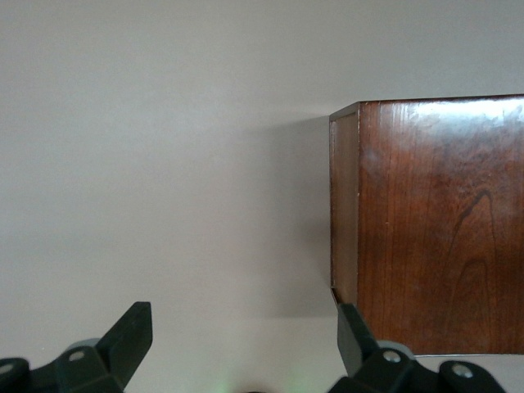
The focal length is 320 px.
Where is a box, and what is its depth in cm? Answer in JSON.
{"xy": [435, 220], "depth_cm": 40.0}
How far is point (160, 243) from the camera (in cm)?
64.4
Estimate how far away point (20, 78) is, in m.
0.60
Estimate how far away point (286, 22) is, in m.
0.56
